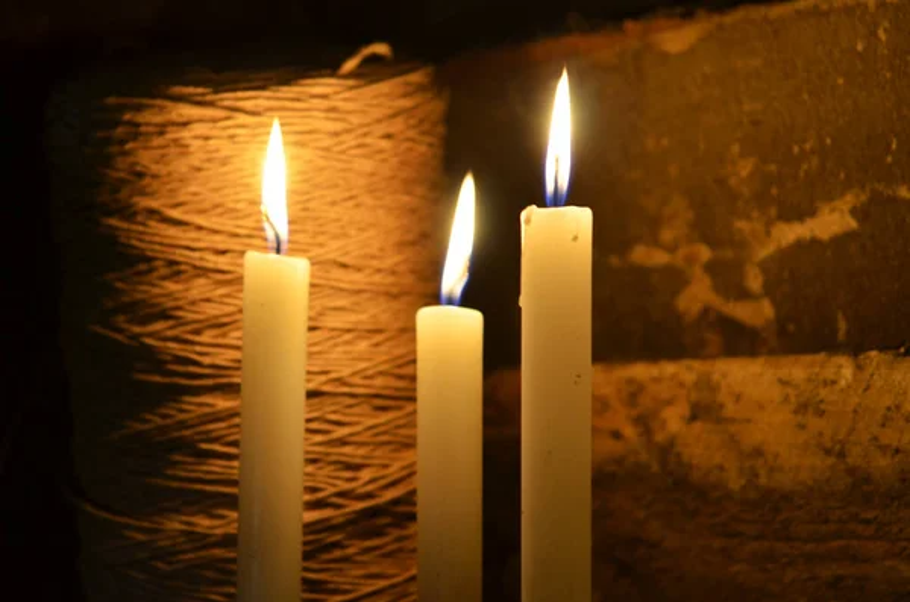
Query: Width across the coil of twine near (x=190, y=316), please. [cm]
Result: roughly 13.6cm
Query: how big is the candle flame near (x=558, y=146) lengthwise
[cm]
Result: I'd put the candle flame near (x=558, y=146) at 4.2cm.
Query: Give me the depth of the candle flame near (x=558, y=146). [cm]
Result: It's roughly 40.2cm from the lens.
